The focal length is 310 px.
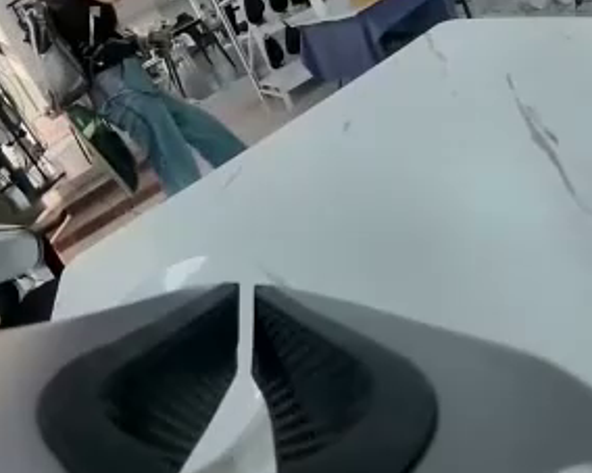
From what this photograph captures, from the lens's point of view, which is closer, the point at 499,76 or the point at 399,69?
the point at 499,76

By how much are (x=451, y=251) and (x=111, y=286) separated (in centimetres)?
28.5

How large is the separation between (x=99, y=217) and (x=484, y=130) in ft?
8.988

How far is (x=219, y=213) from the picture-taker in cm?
30.9

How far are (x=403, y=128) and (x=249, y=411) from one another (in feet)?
0.852

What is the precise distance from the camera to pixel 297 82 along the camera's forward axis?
226.7 cm

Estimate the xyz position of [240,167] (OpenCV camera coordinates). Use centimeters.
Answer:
(-6.4, -7.9, 36.0)

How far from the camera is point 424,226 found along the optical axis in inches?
8.07

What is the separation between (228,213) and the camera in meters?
0.304

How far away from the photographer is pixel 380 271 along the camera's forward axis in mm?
197

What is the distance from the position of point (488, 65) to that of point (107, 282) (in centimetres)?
46.7

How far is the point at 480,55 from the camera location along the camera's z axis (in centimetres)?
31.8

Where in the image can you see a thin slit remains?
(242, 294)

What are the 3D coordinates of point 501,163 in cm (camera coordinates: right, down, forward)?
(14.8, -4.3, 20.8)

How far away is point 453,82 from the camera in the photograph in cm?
30.5

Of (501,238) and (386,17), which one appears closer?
(501,238)

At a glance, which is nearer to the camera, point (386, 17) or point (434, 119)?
point (434, 119)

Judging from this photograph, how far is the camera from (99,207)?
2.364m
